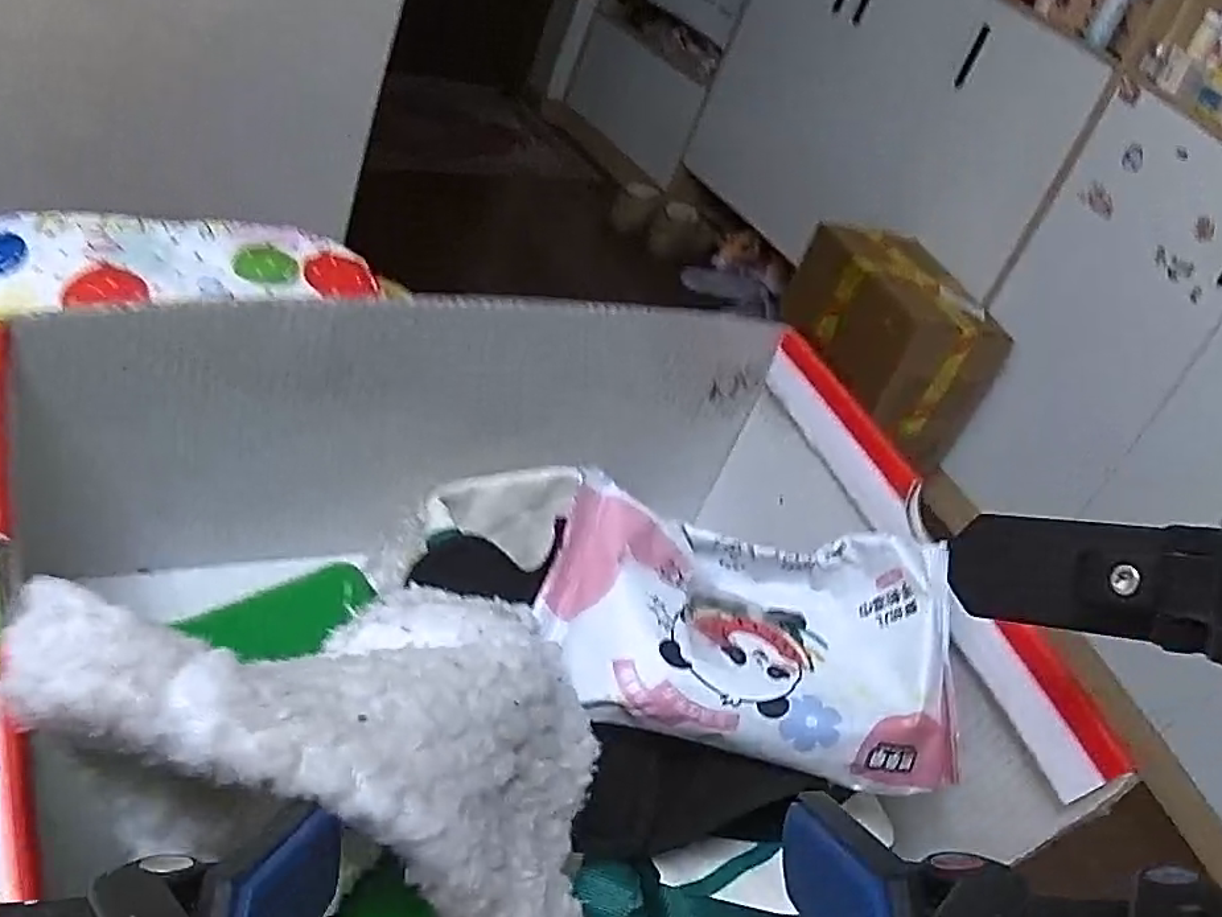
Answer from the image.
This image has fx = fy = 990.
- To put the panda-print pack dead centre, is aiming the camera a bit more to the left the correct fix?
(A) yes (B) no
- B
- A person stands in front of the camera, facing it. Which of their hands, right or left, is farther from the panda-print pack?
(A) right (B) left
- A
